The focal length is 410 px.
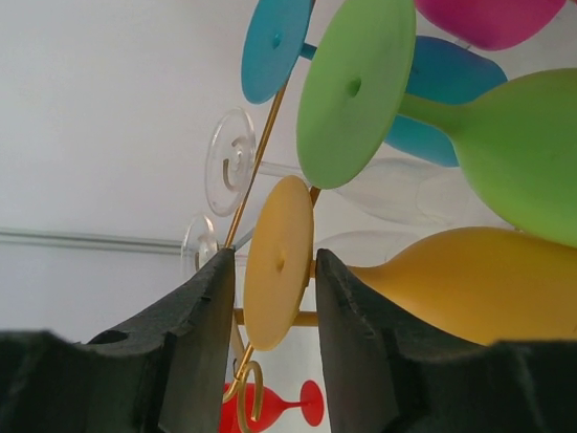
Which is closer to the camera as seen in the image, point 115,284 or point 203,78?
point 203,78

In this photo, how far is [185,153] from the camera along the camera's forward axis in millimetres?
712

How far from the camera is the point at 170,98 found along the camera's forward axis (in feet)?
1.904

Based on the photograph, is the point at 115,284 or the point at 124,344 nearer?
the point at 124,344

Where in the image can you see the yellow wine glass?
(279,277)

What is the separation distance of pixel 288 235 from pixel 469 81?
16.4 cm

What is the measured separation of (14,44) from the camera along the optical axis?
464 mm

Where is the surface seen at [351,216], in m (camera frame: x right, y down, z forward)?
(0.104, 0.000, 0.685)

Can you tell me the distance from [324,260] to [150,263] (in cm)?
99.5

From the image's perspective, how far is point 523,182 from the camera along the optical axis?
16.6cm

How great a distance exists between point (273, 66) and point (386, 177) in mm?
145

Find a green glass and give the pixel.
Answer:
(354, 78)

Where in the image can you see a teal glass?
[275, 33]

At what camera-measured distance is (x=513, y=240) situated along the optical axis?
19.7cm

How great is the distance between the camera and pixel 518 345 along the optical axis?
0.034 m

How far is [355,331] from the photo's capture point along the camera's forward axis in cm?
7.8

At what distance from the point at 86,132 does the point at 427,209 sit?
530 millimetres

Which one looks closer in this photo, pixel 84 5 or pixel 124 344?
pixel 124 344

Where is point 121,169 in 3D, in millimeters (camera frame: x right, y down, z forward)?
(-302, -85, 730)

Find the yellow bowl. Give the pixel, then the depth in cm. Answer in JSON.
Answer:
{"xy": [485, 293], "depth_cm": 18.1}

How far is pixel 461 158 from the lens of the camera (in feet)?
0.565
